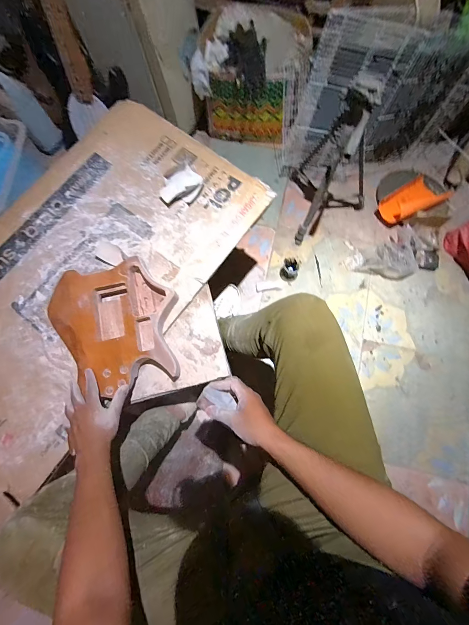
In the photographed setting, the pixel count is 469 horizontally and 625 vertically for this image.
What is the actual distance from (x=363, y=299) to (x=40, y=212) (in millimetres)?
1072

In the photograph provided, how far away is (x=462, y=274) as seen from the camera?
113.1cm

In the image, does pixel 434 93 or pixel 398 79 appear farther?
pixel 434 93

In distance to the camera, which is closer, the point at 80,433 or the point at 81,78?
the point at 80,433

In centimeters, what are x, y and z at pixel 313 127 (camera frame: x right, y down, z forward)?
(27.7, -65.1, 102.4)

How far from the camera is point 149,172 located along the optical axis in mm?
773

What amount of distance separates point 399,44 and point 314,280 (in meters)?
0.71

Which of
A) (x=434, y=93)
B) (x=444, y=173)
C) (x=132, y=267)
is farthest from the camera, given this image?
(x=444, y=173)

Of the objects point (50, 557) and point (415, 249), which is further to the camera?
point (415, 249)

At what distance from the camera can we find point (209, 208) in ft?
2.44

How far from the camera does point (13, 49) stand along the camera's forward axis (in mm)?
1308

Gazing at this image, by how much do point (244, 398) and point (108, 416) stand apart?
0.27 meters

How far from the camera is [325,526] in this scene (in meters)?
0.43

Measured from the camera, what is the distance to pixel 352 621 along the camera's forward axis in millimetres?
352

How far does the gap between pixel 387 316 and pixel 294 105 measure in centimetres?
86.4

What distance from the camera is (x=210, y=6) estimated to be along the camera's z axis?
1.09 metres

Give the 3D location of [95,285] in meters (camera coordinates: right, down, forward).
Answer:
(-0.318, -0.061, 0.664)

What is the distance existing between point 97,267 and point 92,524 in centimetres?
53.4

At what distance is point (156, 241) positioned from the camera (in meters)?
0.73

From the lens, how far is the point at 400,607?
0.34m

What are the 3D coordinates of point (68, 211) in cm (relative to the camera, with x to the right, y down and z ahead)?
(-42.4, -25.7, 74.3)

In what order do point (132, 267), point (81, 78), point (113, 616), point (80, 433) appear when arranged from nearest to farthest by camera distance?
point (113, 616) → point (80, 433) → point (132, 267) → point (81, 78)

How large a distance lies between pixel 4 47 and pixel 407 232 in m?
1.90
